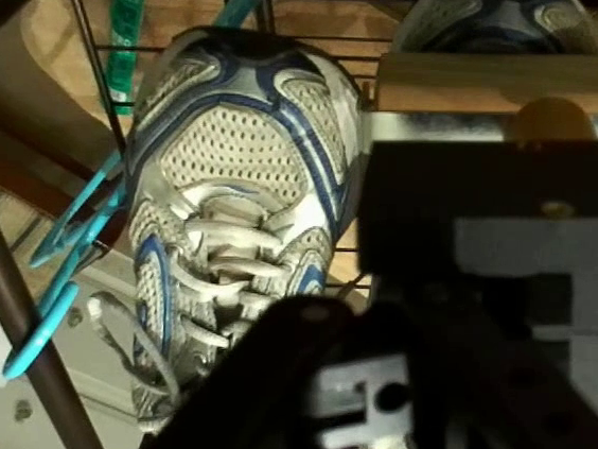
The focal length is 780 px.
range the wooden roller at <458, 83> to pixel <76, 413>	0.26 m
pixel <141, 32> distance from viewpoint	0.72 m
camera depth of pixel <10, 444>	1.77 m
